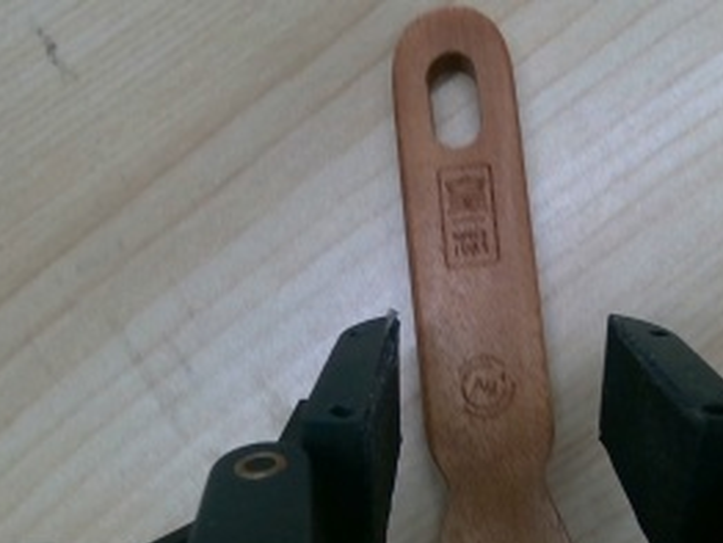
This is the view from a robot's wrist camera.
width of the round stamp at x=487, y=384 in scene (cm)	1.0
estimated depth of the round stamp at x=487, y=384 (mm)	117
